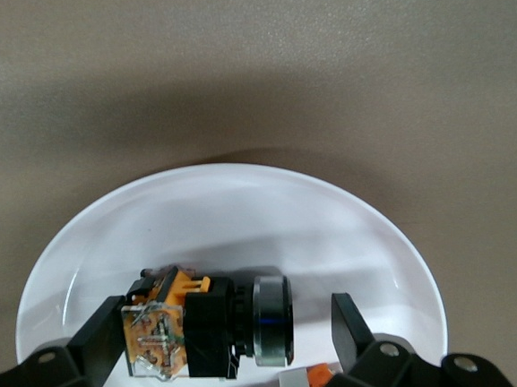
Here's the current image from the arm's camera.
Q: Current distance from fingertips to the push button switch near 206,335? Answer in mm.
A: 31
